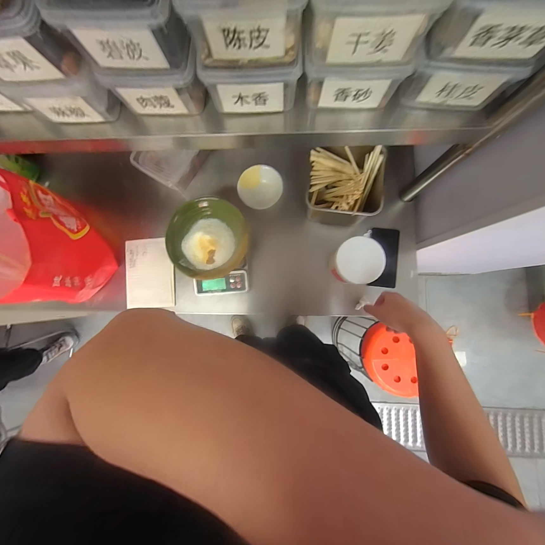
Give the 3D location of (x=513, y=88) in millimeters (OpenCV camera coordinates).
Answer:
(347, -265, 341)

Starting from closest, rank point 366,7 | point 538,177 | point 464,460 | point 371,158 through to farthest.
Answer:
1. point 366,7
2. point 464,460
3. point 538,177
4. point 371,158

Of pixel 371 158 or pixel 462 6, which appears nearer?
pixel 462 6

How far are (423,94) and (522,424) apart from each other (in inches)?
77.41

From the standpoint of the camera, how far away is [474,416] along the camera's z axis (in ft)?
1.111

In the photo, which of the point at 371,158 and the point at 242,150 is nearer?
the point at 371,158

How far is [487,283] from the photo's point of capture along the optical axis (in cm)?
138.6

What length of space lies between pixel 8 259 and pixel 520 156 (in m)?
1.215

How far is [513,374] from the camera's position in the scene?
1.423 metres

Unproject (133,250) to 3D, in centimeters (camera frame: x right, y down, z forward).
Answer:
(-41.6, -6.6, 70.9)

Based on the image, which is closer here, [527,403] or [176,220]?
[176,220]

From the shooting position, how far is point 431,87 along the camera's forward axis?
34.7 centimetres

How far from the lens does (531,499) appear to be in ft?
4.641

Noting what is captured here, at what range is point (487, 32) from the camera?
27.2 cm

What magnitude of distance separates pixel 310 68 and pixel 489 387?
194.8 cm

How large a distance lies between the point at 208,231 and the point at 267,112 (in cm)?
30.5

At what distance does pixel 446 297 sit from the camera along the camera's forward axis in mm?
1446

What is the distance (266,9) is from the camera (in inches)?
11.05

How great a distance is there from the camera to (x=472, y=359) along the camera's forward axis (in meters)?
1.478

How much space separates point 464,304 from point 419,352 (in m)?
1.376

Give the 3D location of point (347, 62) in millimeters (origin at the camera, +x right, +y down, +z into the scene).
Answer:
(98, -276, 311)

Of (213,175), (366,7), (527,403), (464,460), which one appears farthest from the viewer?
(527,403)

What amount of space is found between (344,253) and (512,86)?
1.161 ft
